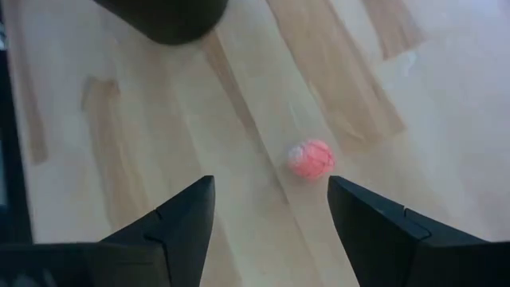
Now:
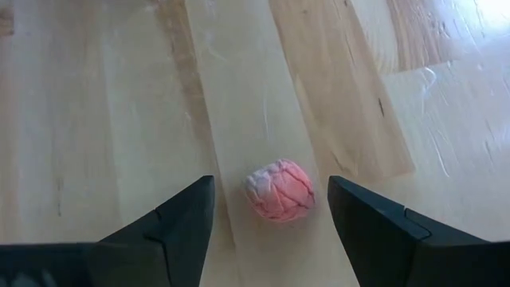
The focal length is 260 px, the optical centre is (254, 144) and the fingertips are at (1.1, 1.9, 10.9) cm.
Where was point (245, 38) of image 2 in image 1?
[267, 62]
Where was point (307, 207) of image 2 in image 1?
[330, 165]
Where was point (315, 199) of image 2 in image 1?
[333, 159]
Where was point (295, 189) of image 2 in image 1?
[319, 154]
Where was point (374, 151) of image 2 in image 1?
[374, 121]
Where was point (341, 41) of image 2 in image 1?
[338, 51]
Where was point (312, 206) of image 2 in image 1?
[333, 163]
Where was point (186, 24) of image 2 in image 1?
[226, 61]
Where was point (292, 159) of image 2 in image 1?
[315, 136]
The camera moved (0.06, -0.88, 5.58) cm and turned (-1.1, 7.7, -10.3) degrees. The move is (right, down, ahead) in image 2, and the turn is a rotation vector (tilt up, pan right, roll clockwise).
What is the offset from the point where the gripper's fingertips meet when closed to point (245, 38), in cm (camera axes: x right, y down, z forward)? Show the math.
Match in image 1: (267, 62)
Lens distortion: small
Corrected for the turn = (267, 62) rotated by (1.1, -7.7, 10.3) degrees = (247, 57)
Parallax in y = 57 − 38 = 19 px
Pixels from centre = 57 − 144 = -87 px
Depth = (focal length × move down − pixels from centre × move ahead) ÷ parallax = (260 × (-0.88) − (-87) × 5.58) ÷ 19 = (-228.8 − (-485.46)) ÷ 19 = 256.66 ÷ 19 = 13.5 cm
Right of the camera = (x − centre x) × depth ÷ focal length = (245 − 254) × 13.5 ÷ 260 = -0.5 cm
Down from the camera = (y − centre y) × depth ÷ focal length = (38 − 144) × 13.5 ÷ 260 = -5.5 cm
From the fingertips = (right, down, depth) − fingertips = (-0.5, -5.5, 13.5) − (1.1, 1.9, 10.9) = (-1.6, -7.4, 2.6) cm
Would the fingertips close on that exact spot? no
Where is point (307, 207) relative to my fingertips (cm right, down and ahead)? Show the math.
Match in image 1: (330, 165)
Lens distortion: small
Corrected for the turn = (330, 165) rotated by (1.1, -7.7, 10.3) degrees = (289, 169)
Parallax in y = 169 − 207 = -38 px
Pixels from centre = 169 − 144 = 25 px
Depth = (focal length × move down − pixels from centre × move ahead) ÷ parallax = (260 × (-0.88) − 25 × 5.58) ÷ (-38) = (-228.8 − 139.5) ÷ (-38) = -368.3 ÷ (-38) = 9.7 cm
Right of the camera = (x − centre x) × depth ÷ focal length = (307 − 254) × 9.7 ÷ 260 = 2.0 cm
Down from the camera = (y − centre y) × depth ÷ focal length = (207 − 144) × 9.7 ÷ 260 = 2.4 cm
From the fingertips = (right, down, depth) − fingertips = (2.0, 2.4, 9.7) − (1.1, 1.9, 10.9) = (0.9, 0.5, -1.2) cm
Would the fingertips close on that exact spot? yes
